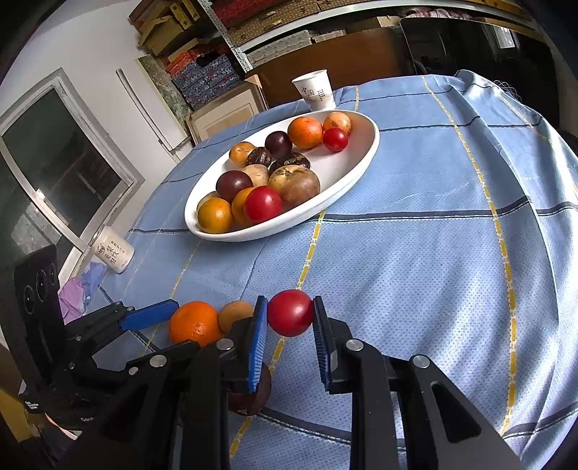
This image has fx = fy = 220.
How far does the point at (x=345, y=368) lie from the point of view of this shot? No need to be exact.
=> 3 inches.
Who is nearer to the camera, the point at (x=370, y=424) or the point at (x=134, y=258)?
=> The point at (x=370, y=424).
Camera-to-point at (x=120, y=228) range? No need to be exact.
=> 41 inches.
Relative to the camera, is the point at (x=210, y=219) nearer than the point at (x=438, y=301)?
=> Nope.
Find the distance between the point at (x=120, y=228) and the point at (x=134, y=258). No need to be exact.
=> 40 inches.
